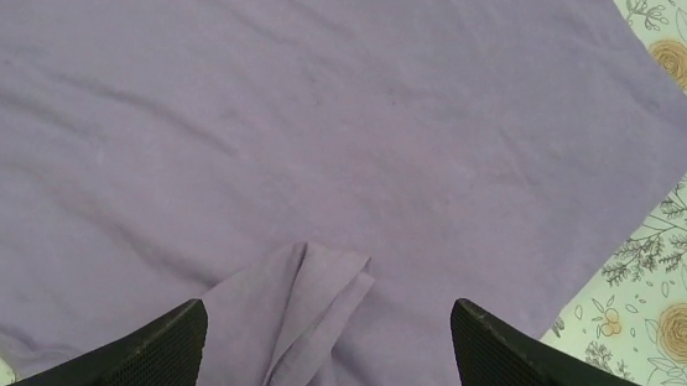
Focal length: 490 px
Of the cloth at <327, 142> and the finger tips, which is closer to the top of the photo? the cloth at <327, 142>
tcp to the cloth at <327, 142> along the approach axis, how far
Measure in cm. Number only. 16.2
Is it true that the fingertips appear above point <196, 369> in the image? yes
